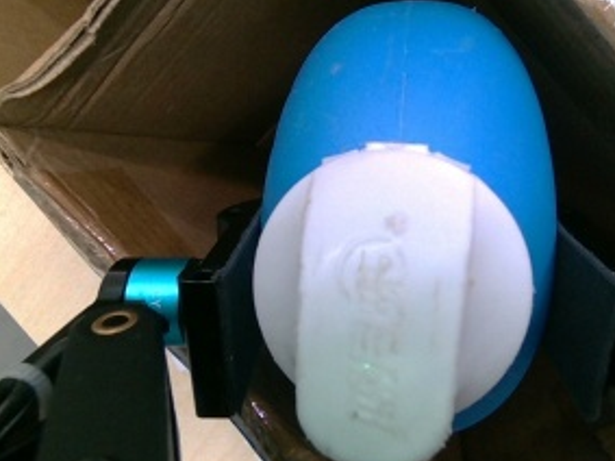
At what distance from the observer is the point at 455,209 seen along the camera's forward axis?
60 millimetres

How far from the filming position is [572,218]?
90 millimetres

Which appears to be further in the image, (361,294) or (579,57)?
(579,57)

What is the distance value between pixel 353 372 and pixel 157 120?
0.117 metres

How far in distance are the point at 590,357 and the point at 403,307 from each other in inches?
1.55

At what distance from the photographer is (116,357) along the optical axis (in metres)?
0.065

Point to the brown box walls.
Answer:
[111, 83]

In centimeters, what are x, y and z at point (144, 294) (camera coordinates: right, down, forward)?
(-2.7, 1.1, 8.1)

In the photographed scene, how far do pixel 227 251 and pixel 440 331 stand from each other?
0.041 metres

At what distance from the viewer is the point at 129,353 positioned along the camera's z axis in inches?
2.61

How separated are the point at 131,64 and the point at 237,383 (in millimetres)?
78

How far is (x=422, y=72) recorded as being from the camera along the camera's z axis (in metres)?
0.078

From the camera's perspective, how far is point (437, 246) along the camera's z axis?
5.9 centimetres

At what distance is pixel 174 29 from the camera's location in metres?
0.112

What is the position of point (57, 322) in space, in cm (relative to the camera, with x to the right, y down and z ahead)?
(-15.8, 5.9, 31.7)

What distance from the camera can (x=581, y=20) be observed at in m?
0.075

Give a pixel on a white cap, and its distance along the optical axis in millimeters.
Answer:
[405, 257], 60 millimeters

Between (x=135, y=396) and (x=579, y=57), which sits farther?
(x=579, y=57)

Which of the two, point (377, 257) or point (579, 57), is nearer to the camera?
point (377, 257)
